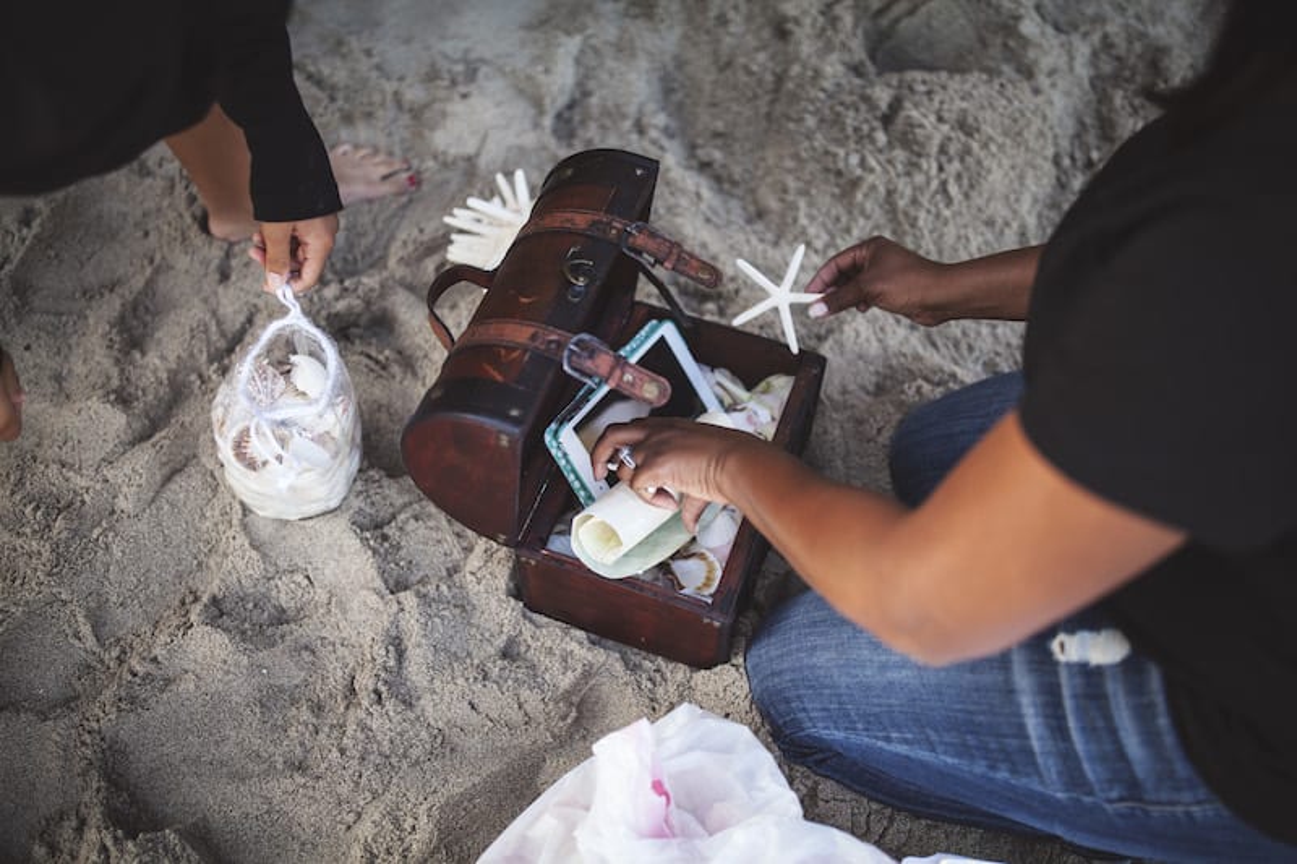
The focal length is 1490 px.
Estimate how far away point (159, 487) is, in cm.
147.7
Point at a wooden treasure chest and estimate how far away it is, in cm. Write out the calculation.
Position in the image: (571, 359)
Opposite edges: (561, 164), (610, 636)
Span in pixels = sqrt((610 - 561)**2 + (636 - 164)**2) = 475 px
True span ~ 41.9 cm
Distance from the camera = focal length * true span / span in pixels = 1490 * 41.9 / 475 = 131.4 cm
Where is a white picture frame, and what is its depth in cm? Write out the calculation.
Position in the image: (623, 407)
Opposite edges: (558, 464), (688, 349)
Span in pixels = sqrt((688 - 558)**2 + (464 - 349)**2) = 174 px
True span ~ 16.0 cm
Distance from the camera = focal length * true span / span in pixels = 1490 * 16.0 / 174 = 137.0 cm
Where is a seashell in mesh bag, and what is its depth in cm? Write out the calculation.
Position in the image: (287, 420)
Opposite edges: (286, 287), (289, 517)
Span in pixels = sqrt((289 - 286)**2 + (517 - 287)**2) = 230 px
True span ~ 21.8 cm
Distance from the camera = focal length * true span / span in pixels = 1490 * 21.8 / 230 = 141.2 cm
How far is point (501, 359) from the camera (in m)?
1.259
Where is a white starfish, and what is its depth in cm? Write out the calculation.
Position in the image: (777, 295)
Opposite edges: (793, 252), (793, 352)
Span in pixels = 352 - 252 = 100 px
True span ~ 9.6 cm
Distance from the camera = focal length * true span / span in pixels = 1490 * 9.6 / 100 = 143.0 cm
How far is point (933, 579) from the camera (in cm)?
97.4
